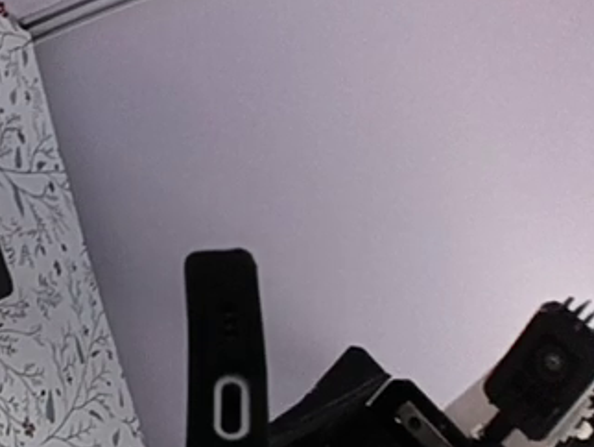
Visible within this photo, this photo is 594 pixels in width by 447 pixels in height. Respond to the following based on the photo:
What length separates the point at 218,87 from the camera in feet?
2.600

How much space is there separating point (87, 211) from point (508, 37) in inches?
23.73

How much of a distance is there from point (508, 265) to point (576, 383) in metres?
0.593

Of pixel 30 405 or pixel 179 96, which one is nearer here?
pixel 30 405

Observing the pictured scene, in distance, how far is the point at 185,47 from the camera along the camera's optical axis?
0.794 meters

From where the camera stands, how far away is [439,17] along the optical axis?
2.584ft

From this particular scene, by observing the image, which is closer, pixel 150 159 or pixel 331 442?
pixel 331 442

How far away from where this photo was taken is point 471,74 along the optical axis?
0.786 meters

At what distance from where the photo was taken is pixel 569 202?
782 millimetres

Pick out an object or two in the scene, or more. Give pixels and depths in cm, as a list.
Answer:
- cased phone (225, 429): 8.5 cm

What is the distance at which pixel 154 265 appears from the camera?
0.791 m

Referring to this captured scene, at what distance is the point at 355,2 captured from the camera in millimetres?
790

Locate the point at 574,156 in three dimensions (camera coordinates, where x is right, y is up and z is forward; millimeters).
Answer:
(370, 91, 783)

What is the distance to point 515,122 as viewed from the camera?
785 millimetres

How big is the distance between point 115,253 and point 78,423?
10.80 inches

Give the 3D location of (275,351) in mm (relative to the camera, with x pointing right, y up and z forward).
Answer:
(-26, -162, 787)

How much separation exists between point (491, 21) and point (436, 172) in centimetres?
22.0

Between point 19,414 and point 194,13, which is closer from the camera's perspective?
point 19,414
